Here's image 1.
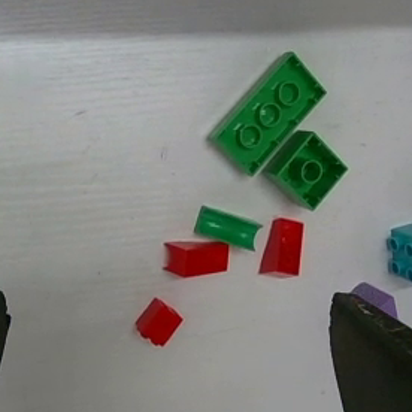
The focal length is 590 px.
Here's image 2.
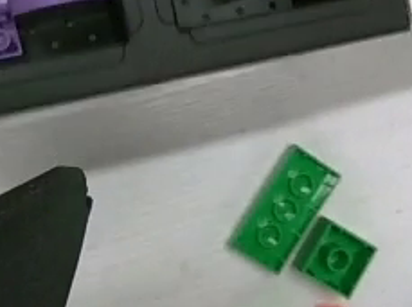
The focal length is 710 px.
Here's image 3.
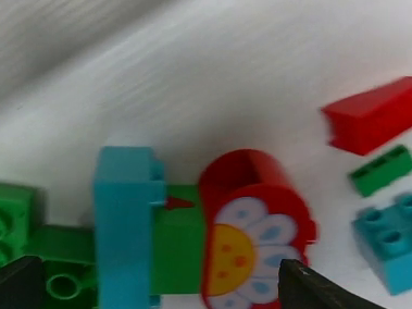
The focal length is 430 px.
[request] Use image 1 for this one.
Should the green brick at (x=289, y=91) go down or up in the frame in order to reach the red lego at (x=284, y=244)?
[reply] down
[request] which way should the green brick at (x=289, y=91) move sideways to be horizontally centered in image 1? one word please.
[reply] left
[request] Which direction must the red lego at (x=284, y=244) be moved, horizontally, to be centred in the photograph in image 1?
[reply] left
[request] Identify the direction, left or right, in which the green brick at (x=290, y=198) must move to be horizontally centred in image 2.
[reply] left
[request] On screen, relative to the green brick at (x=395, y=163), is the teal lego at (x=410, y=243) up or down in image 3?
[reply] down
